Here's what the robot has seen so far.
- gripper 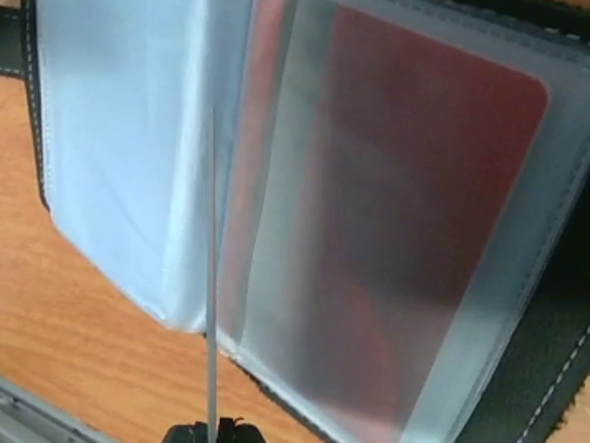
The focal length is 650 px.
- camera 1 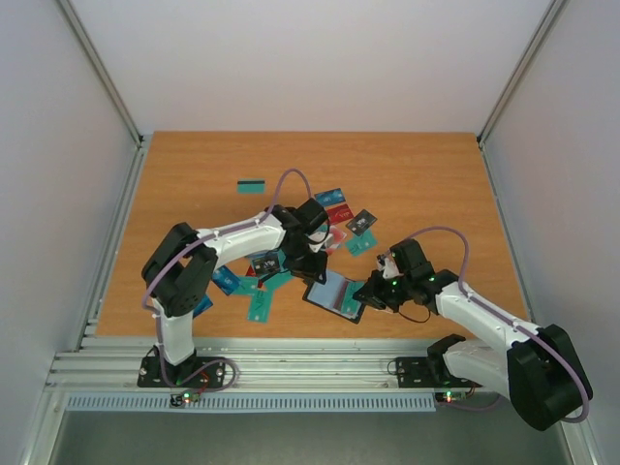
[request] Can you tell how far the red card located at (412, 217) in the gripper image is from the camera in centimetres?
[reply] 11.3 cm
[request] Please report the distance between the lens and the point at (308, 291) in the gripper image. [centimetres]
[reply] 13.4 cm
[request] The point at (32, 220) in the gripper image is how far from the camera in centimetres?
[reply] 22.2 cm
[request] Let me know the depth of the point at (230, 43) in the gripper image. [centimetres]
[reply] 12.1 cm
